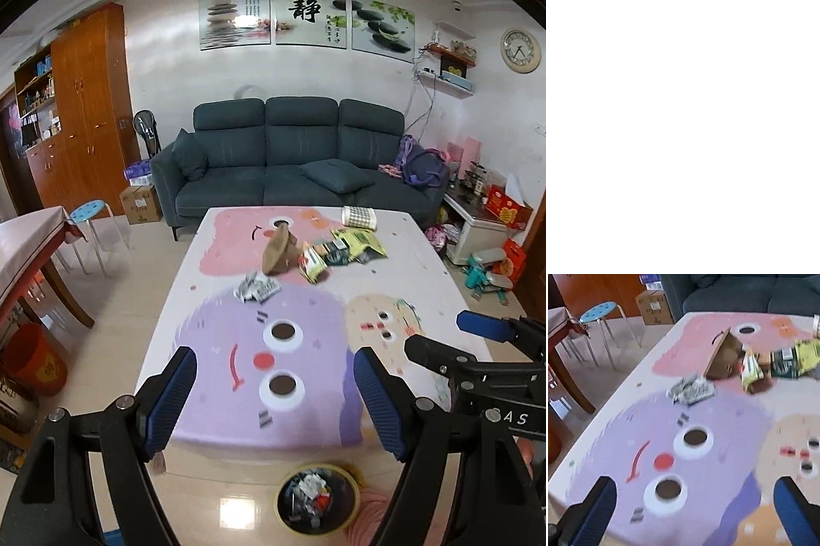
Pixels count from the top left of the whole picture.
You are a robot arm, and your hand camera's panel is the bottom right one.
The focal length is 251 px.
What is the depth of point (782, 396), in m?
0.44
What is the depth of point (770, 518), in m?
0.29
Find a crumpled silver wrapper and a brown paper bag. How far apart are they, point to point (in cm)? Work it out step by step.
Crumpled silver wrapper: at (692, 388), depth ~ 50.0 cm
Brown paper bag: at (725, 360), depth ~ 45.9 cm
Gap in the image plane ~ 7.9 cm
Depth gap = 50.0 - 45.9 = 4.1 cm
Distance = sqrt(gap in the image plane**2 + depth gap**2) = sqrt(7.9**2 + 4.1**2) = 8.9 cm
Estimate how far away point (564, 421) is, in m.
1.60
